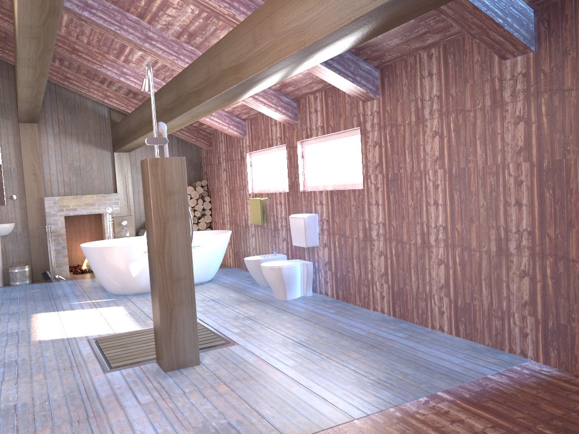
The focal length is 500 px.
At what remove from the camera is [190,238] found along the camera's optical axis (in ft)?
11.5

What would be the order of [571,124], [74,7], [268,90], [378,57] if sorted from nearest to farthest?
[571,124] → [378,57] → [74,7] → [268,90]

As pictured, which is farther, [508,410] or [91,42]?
[91,42]

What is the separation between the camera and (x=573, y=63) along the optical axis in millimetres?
2870

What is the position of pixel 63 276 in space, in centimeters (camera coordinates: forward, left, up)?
(795, 359, -94)

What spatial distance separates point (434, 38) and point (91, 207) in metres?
6.27

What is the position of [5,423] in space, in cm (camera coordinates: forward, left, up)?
(281, 159, -116)

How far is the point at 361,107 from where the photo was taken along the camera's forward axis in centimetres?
468

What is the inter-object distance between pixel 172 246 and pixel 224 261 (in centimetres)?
500

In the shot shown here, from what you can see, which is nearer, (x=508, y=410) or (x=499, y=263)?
(x=508, y=410)

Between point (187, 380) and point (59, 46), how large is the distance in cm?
464

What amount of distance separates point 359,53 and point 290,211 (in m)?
2.37

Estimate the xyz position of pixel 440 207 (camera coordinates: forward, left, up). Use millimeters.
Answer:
(3882, -1171, 77)

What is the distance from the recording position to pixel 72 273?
8430 millimetres

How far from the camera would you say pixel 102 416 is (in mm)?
2819

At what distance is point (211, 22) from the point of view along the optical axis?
14.9ft

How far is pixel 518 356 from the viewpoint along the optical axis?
3.35m

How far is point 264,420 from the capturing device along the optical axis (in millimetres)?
2656

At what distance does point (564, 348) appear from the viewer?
3.06m

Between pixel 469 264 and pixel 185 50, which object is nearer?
pixel 469 264

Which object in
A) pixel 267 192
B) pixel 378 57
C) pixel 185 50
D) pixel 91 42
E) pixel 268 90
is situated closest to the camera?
pixel 378 57

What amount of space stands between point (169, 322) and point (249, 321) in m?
1.30

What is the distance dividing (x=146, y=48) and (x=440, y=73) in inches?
116
